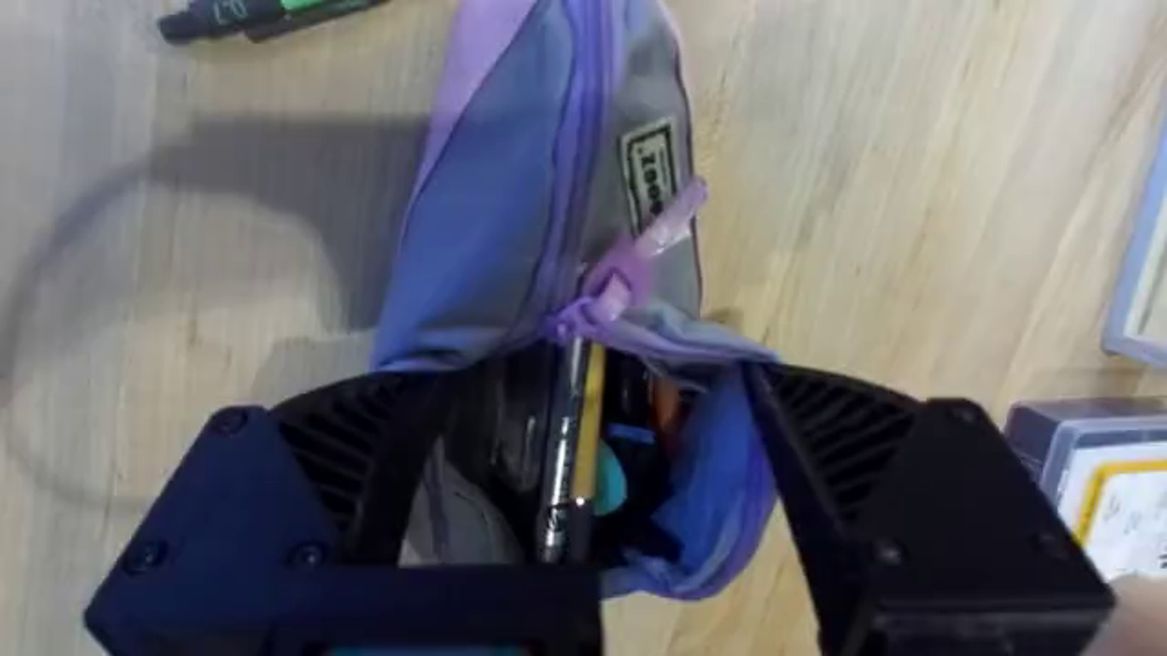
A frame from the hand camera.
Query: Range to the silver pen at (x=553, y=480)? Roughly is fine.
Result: 231 millimetres
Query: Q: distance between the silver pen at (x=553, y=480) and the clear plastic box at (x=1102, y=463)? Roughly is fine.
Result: 261 millimetres
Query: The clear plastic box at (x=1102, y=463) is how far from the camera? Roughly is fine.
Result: 307 millimetres
